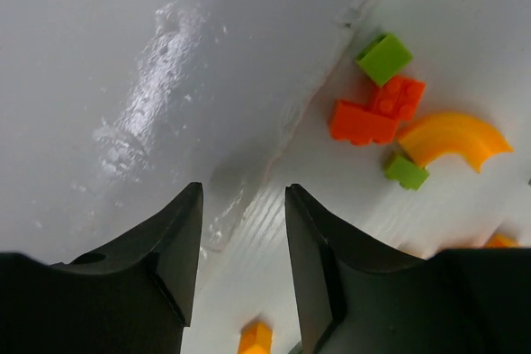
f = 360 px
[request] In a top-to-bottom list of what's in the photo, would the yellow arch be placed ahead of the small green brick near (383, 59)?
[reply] no
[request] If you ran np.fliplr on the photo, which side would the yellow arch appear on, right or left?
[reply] left
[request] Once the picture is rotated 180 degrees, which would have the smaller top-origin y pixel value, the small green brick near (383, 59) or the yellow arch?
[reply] the yellow arch
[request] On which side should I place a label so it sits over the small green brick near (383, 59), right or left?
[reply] right
